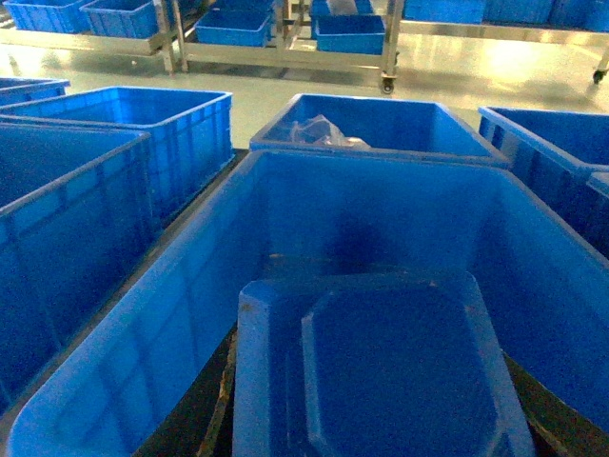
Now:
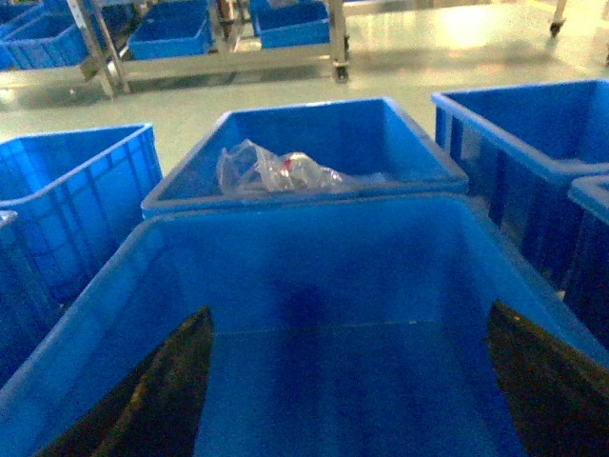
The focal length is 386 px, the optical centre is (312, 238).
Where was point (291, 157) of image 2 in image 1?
[349, 140]
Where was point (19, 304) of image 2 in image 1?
[140, 202]
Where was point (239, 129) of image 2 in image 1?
[307, 110]
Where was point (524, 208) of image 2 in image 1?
[549, 197]
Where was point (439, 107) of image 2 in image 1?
[484, 117]
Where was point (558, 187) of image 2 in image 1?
[579, 178]
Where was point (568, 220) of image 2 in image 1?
[584, 205]
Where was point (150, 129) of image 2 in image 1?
[229, 98]
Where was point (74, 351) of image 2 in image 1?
[229, 211]
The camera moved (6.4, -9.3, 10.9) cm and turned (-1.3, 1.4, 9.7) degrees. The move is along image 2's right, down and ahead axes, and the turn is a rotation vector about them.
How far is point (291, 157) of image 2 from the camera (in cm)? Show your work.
Same point in image 1: (349, 140)
Lens distortion: small
Corrected for the turn = (349, 140) rotated by (1.3, -1.4, -9.7) degrees = (322, 127)
Disparity in x = 322 - 291 = 31 px
Pixels from centre = 322 - 312 = 10 px
Depth = (focal length × move right - pixels from centre × move ahead) / disparity = (386 × 6.4 - 10 × 10.9) / 31 = (2470.4 - 109) / 31 = 2361.4 / 31 = 76.2 cm
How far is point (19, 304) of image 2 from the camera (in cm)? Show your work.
Same point in image 1: (140, 202)
Lens distortion: small
Corrected for the turn = (140, 202) rotated by (1.3, -1.4, -9.7) degrees = (124, 223)
Disparity in x = 124 - 19 = 105 px
Pixels from centre = 124 - 312 = -188 px
Depth = (focal length × move right - pixels from centre × move ahead) / disparity = (386 × 6.4 - (-188) × 10.9) / 105 = (2470.4 - (-2049.2)) / 105 = 4519.6 / 105 = 43.0 cm
